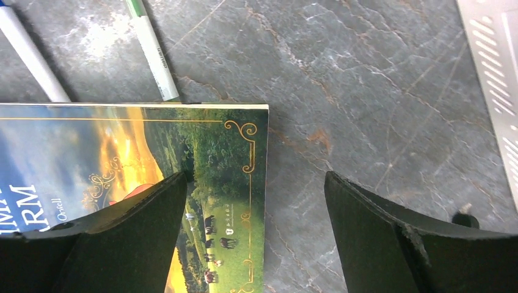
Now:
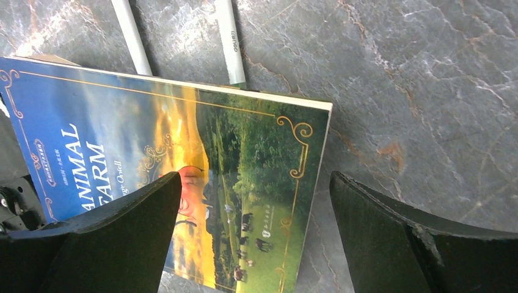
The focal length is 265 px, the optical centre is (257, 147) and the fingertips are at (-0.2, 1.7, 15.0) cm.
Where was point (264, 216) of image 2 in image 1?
[225, 215]
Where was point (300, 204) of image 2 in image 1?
[256, 195]
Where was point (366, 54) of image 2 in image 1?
[281, 55]
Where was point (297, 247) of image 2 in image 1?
[259, 236]
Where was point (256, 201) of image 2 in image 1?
[215, 202]
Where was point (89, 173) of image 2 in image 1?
[18, 220]
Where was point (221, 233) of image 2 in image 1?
[186, 242]
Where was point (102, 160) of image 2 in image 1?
[35, 201]
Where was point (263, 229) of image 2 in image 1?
[226, 227]
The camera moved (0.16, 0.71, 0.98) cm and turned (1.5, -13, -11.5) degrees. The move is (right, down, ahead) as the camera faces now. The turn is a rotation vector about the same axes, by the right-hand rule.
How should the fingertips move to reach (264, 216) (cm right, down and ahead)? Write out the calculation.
Same point in image 1: (225, 215)
Lens distortion: small
With the camera's turn undone = (225, 215) rotated by (-1.5, 13, 11.5) degrees = (271, 220)
Disparity in x = 271 − 264 = 7 px, too small to triangulate
Depth by eye ≈ 14.9 cm
Right of the camera = (x − centre x) × depth / focal length = (264 − 257) × 14.9 / 265 = 0.4 cm
Down from the camera = (y − centre y) × depth / focal length = (216 − 147) × 14.9 / 265 = 3.9 cm
Offset = (right, down, depth) − fingertips = (0.4, 3.9, 14.9) − (-0.2, 1.7, 15.0) = (0.6, 2.2, -0.1) cm
Is that point where the fingertips would close? maybe
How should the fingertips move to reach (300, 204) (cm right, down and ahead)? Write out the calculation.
Same point in image 1: (256, 195)
Lens distortion: small
With the camera's turn undone = (256, 195) rotated by (-1.5, 13, 11.5) degrees = (306, 208)
Disparity in x = 306 − 300 = 6 px, too small to triangulate
Depth by eye ≈ 13.9 cm
Right of the camera = (x − centre x) × depth / focal length = (300 − 257) × 13.9 / 265 = 2.3 cm
Down from the camera = (y − centre y) × depth / focal length = (204 − 147) × 13.9 / 265 = 3.0 cm
Offset = (right, down, depth) − fingertips = (2.3, 3.0, 13.9) − (-0.2, 1.7, 15.0) = (2.5, 1.3, -1.1) cm
Is that point where the fingertips would close? maybe
